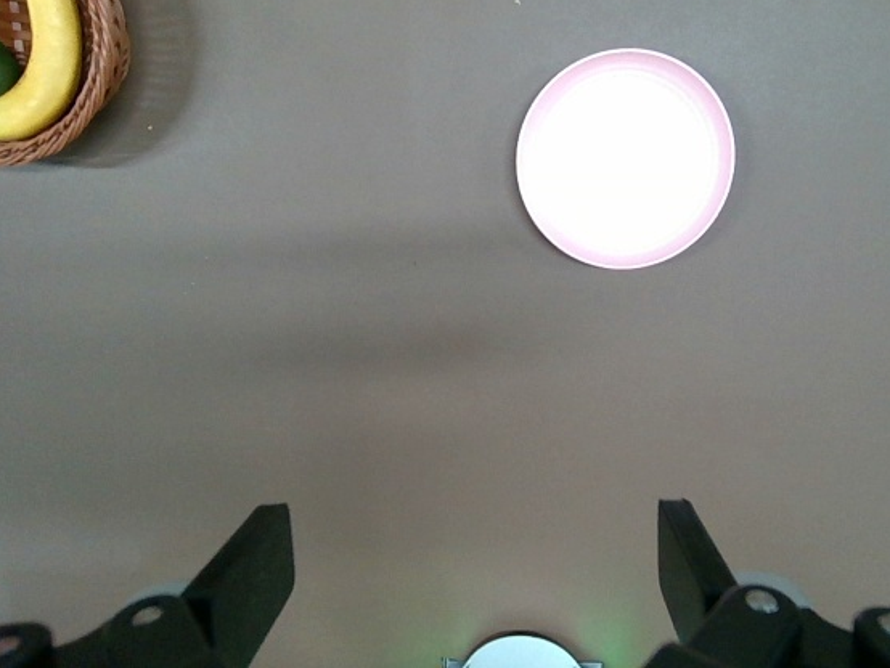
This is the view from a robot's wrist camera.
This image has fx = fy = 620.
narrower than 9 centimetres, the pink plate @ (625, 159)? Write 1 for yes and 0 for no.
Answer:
0
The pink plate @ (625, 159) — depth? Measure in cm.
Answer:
57.6 centimetres.
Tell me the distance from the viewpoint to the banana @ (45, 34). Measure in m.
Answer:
0.531 metres.
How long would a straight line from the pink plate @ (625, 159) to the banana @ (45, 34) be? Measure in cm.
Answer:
51.9 centimetres.
